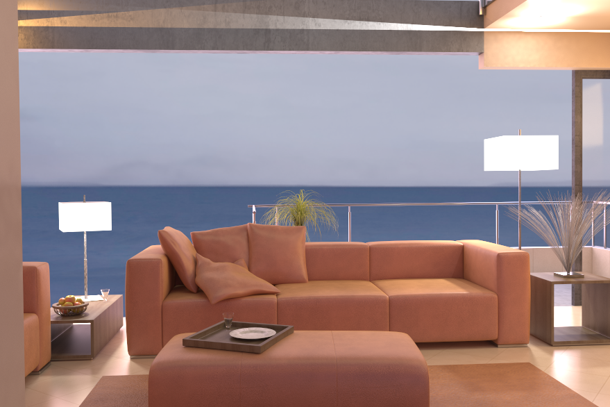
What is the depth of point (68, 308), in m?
4.149
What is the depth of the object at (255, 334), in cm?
317.9
